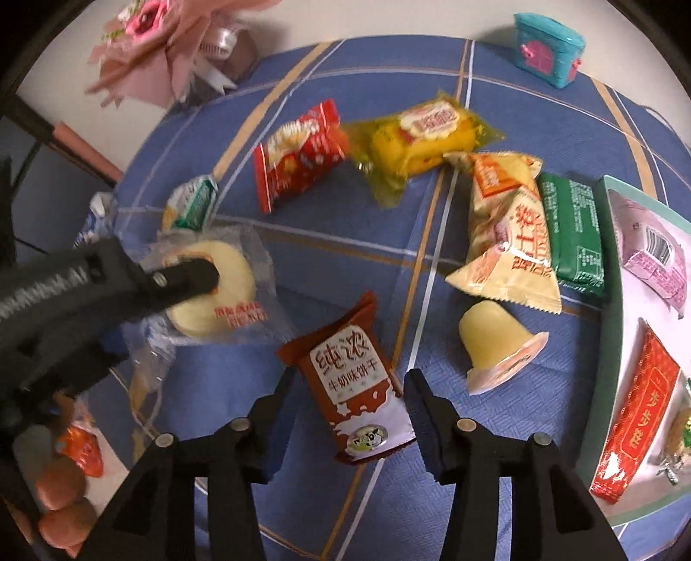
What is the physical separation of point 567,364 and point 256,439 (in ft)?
0.539

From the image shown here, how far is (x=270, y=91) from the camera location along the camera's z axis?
26.4 cm

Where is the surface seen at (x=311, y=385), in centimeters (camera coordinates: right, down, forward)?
(-2.0, 4.2, 13.0)

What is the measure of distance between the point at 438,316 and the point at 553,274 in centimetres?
7.0

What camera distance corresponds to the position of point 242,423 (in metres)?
0.075

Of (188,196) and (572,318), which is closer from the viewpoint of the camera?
(572,318)

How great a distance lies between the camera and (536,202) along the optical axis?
0.107m

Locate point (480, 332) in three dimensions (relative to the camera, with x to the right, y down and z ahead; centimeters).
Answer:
(6.2, 1.4, 11.6)

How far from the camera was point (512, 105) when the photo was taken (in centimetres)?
16.2

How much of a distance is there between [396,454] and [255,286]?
0.124m

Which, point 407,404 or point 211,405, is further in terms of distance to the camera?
point 211,405

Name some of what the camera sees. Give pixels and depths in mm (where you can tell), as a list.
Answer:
- brown-and-white milk biscuit packet (348, 380): 126 mm
- white tray (609, 275)
- blue checked tablecloth (345, 242): 173 mm

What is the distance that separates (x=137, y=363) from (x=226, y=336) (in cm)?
5.2

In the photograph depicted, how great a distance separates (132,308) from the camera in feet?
0.245

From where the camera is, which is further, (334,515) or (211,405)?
(211,405)

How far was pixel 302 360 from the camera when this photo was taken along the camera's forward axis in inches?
5.32

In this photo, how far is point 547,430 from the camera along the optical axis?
0.110 metres

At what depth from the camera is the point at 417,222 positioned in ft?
0.534
